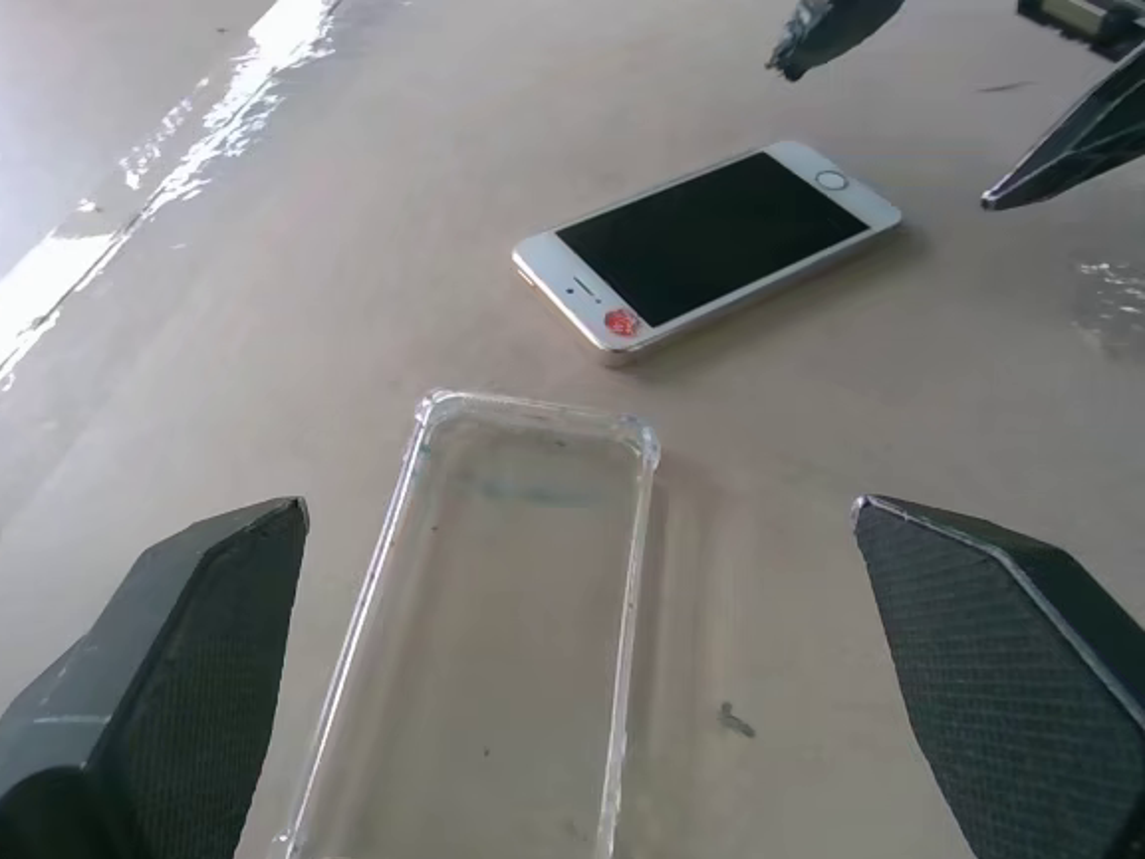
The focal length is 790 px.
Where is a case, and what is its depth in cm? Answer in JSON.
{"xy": [455, 822], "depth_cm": 15.2}
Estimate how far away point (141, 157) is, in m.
0.27
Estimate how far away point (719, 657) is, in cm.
17.3
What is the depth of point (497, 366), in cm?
22.7
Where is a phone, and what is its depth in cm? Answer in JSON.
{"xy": [701, 246], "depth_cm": 24.7}
